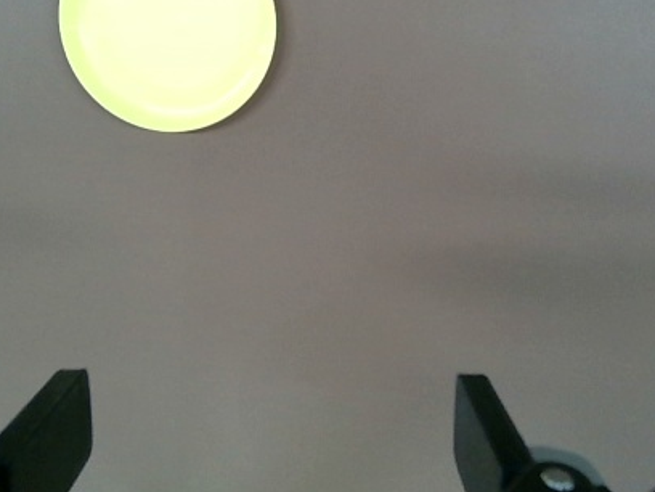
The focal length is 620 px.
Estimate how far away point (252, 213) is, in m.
0.581
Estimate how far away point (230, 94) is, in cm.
55.0
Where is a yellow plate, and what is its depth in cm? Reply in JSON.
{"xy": [167, 21], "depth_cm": 54.0}
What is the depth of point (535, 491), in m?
0.102
